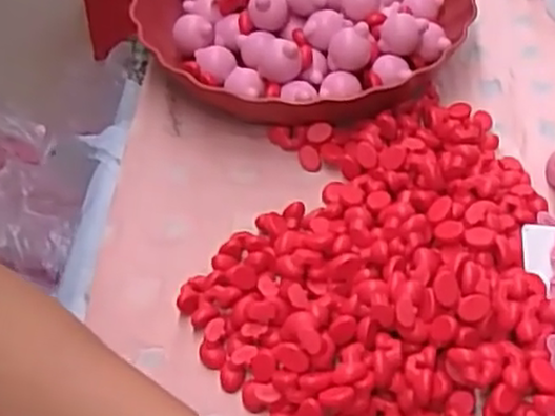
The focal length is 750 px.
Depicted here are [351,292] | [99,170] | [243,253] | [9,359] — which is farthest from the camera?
[99,170]

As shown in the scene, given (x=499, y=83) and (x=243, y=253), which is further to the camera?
(x=499, y=83)

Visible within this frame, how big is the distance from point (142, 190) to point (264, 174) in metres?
0.079

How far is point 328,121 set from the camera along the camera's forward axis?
0.495 meters

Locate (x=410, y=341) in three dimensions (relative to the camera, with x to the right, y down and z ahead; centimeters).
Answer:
(6.9, 7.0, 38.6)

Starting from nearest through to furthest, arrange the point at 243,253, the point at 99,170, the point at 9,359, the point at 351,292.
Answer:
1. the point at 9,359
2. the point at 351,292
3. the point at 243,253
4. the point at 99,170

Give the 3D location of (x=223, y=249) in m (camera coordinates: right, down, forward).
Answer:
(-0.031, 0.024, 0.445)

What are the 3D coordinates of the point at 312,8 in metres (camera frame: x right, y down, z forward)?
(0.026, -0.145, 0.545)

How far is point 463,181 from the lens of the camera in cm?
45.2

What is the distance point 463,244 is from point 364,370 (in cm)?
9.2

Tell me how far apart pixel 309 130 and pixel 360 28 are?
80 millimetres

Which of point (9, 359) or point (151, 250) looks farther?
point (151, 250)

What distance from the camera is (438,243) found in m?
0.414

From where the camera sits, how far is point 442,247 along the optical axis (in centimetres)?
41.2

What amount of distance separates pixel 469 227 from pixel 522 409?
10.3 cm

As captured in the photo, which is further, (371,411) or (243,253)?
(243,253)

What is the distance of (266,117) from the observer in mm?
498

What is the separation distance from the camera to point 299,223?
46.3 cm

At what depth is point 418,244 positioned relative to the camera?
41.1cm

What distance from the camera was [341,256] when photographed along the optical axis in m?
0.414

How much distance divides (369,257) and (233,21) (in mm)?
232

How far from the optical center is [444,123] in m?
0.484

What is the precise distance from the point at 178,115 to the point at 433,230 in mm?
213
